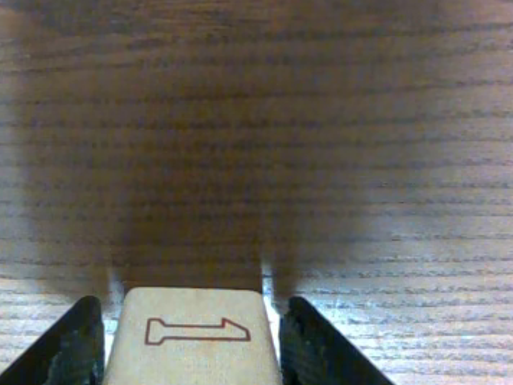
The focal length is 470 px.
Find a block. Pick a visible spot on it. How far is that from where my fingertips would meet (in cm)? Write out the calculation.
Where the fingertips would meet: at (183, 324), depth: about 9.5 cm
Block: at (192, 365), depth: about 7.6 cm
Forward = object depth - fingertip depth = 7.6 - 9.5 = -1.9 cm
Right of the fingertips: about 0.2 cm
Down from the fingertips: about 0.0 cm
Total distance = sqrt(forward^2 + right^2 + down^2) = sqrt((-1.9)^2 + 0.2^2 + 0.0^2) = 1.9 cm
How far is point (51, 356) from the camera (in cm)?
6.9
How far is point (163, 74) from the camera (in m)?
0.086
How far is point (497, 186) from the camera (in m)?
0.092
